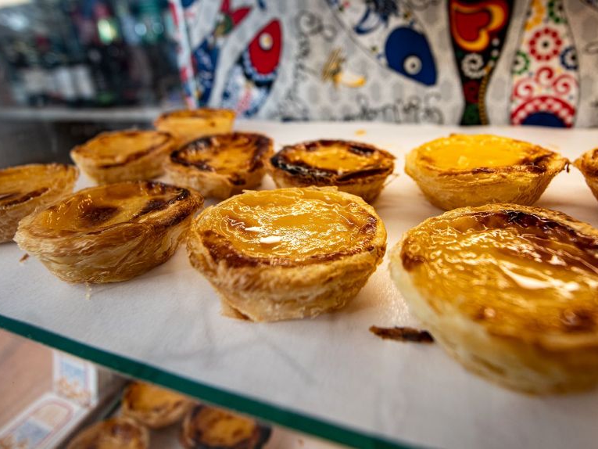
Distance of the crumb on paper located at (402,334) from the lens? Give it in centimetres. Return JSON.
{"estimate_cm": 16.3}
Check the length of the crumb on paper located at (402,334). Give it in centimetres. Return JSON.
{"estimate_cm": 2.1}
